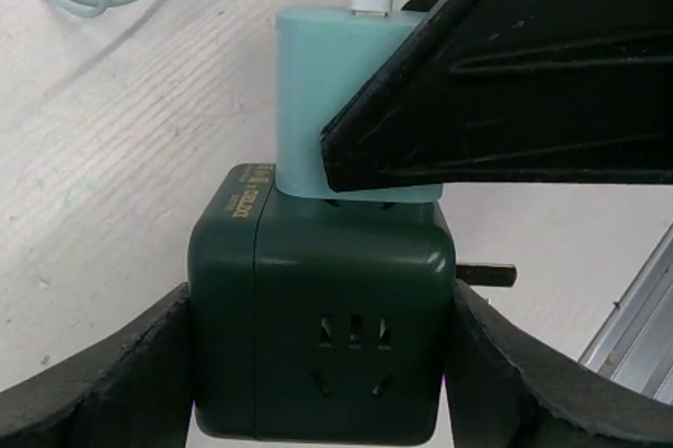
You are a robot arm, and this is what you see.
[request] Can you estimate how wide the dark green cube adapter seen at (323, 297) actually is?
A: 10.5 centimetres
B: 5.6 centimetres
[reply] B: 5.6 centimetres
[request] please estimate depth for the dark green cube adapter seen at (323, 297)
A: 6.2 centimetres
B: 12.4 centimetres
C: 4.3 centimetres
D: 8.7 centimetres
[reply] B: 12.4 centimetres
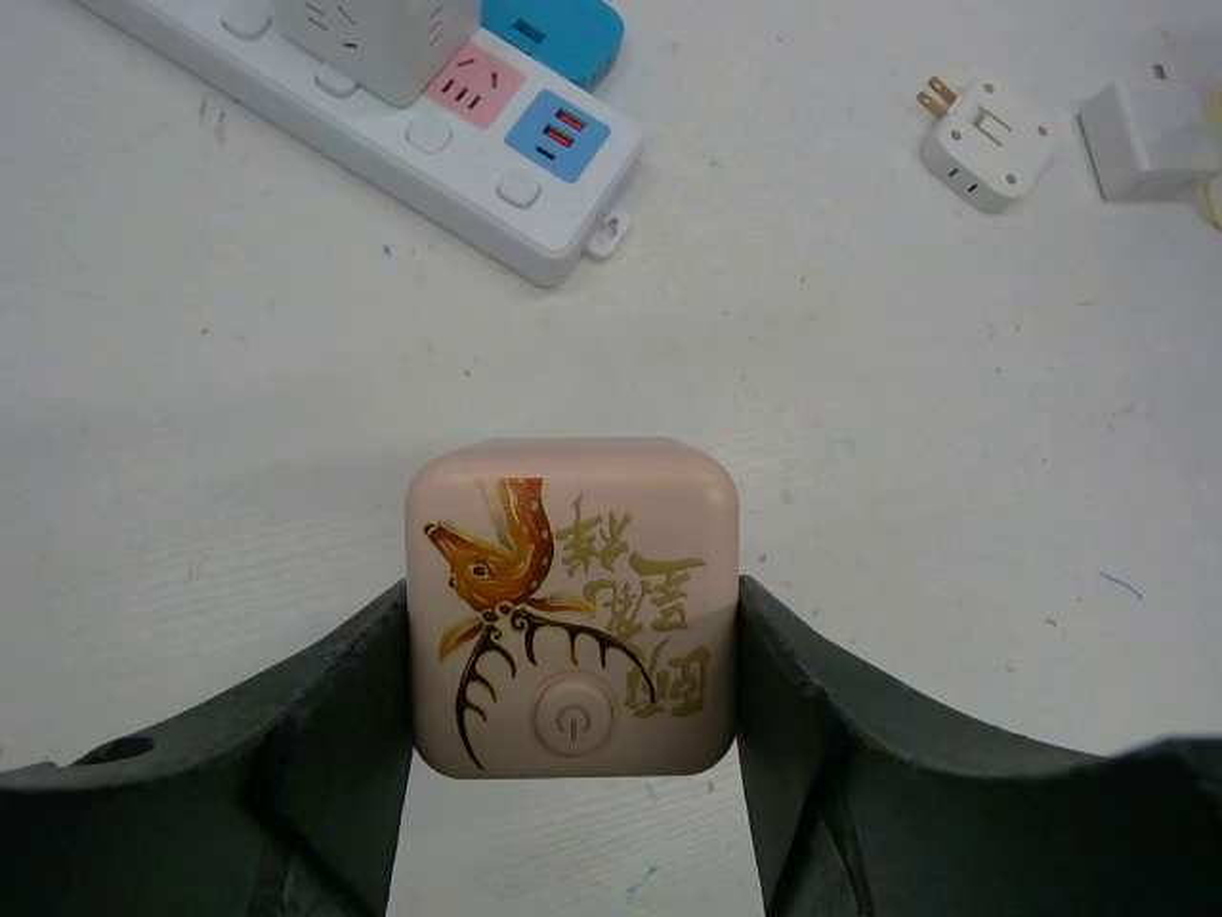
[request] Can you estimate how wide the white adapter seen at (986, 148) actually is?
A: 7.3 centimetres
B: 13.4 centimetres
[reply] A: 7.3 centimetres
[request] please estimate depth for the white adapter seen at (986, 148)
A: 55.0 centimetres
B: 37.2 centimetres
[reply] B: 37.2 centimetres
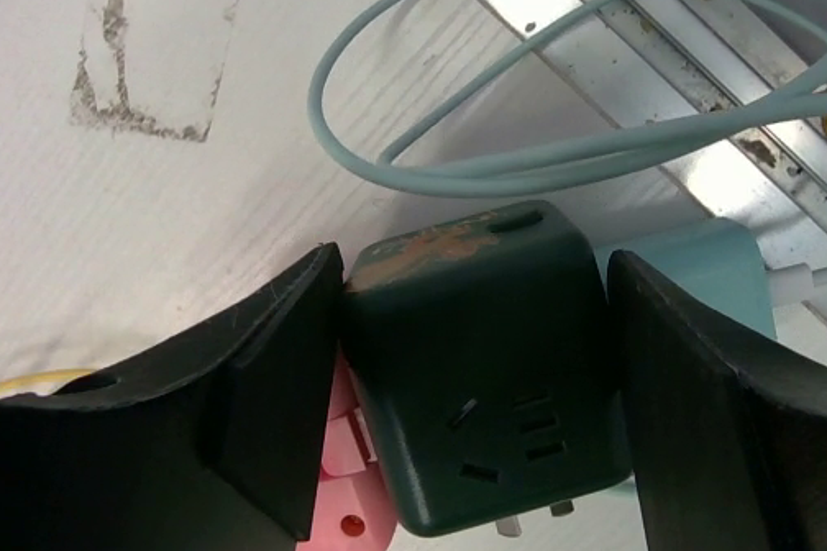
[request] please estimate depth for the dark green cube adapter seen at (479, 335)
A: 4.7 centimetres
B: 13.0 centimetres
C: 7.8 centimetres
D: 21.8 centimetres
[reply] B: 13.0 centimetres
